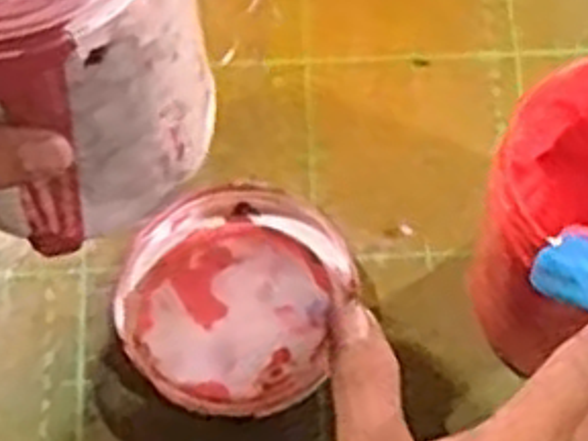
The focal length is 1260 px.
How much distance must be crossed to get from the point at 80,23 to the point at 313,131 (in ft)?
0.82

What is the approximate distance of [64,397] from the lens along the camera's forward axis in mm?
535

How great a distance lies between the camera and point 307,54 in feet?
1.97

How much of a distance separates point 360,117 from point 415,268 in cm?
7.5

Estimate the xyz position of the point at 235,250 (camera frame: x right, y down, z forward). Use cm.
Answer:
(-2.5, 1.3, 54.3)

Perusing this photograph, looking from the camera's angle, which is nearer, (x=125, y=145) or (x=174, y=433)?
(x=125, y=145)

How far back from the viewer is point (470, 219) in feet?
1.85

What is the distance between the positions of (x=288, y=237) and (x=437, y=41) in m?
0.14

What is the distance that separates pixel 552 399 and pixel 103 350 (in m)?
0.22

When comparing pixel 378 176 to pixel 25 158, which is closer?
pixel 25 158

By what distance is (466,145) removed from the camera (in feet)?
1.86

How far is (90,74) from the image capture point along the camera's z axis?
0.36 meters

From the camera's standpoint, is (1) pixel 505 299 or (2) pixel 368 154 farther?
(2) pixel 368 154

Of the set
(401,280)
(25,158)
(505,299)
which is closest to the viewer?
(25,158)

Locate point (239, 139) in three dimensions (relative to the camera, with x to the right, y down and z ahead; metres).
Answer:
(-0.025, -0.038, 0.592)

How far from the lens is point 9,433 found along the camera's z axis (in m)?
0.53

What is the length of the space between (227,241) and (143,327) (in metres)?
0.05

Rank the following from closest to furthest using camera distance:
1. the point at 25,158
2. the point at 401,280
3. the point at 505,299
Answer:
the point at 25,158
the point at 505,299
the point at 401,280

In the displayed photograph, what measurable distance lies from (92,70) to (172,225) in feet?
0.69

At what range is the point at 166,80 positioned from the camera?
0.39 meters

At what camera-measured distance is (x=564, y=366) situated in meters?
0.41

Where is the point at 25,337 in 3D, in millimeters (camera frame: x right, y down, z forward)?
(-114, 50, 550)

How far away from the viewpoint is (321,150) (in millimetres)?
578
